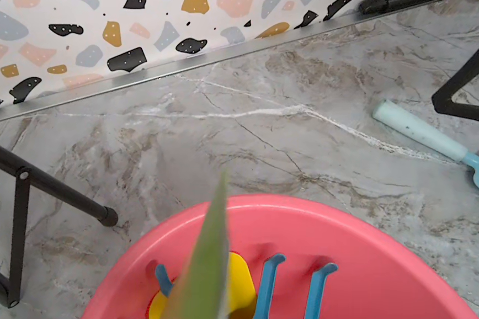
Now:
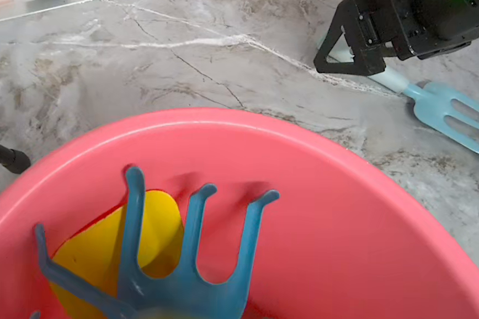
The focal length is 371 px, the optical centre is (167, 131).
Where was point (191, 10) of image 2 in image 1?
[253, 83]
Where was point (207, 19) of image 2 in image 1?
[268, 90]
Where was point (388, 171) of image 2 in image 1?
[445, 240]
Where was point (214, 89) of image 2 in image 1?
[274, 155]
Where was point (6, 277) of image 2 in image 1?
[124, 315]
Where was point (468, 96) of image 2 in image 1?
out of view
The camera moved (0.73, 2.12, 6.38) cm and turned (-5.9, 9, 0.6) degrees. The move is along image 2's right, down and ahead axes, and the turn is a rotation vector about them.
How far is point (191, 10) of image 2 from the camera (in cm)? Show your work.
Same point in image 1: (253, 83)
Lens distortion: small, but non-square pixels can throw off triangulation
Depth ≈ 44.4 cm
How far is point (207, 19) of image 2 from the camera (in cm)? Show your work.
Same point in image 1: (268, 90)
Lens distortion: small, but non-square pixels can throw off triangulation
Depth ≈ 44.0 cm
